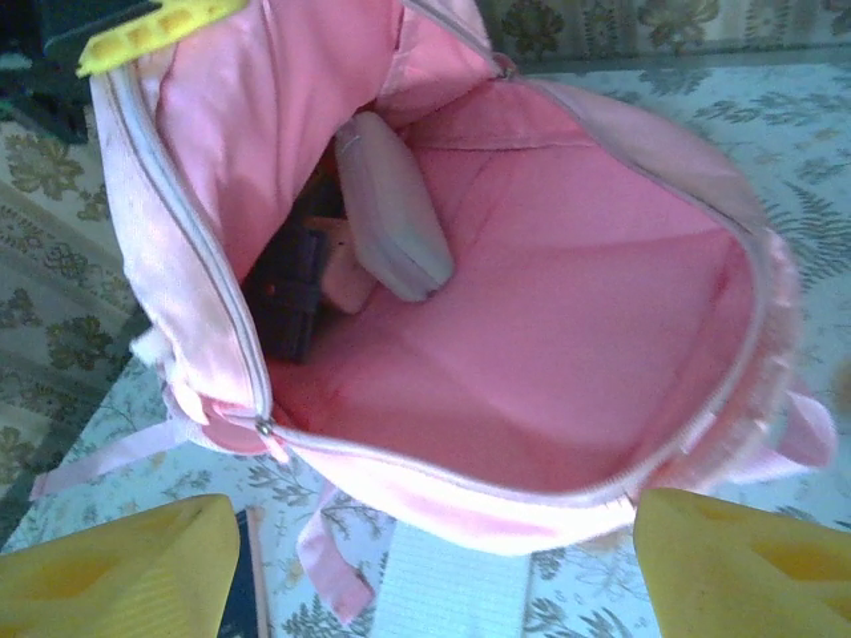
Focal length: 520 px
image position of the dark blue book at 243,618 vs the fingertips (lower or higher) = lower
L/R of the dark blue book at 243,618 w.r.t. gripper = left
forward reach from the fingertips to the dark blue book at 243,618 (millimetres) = 167
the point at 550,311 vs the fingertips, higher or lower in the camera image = higher
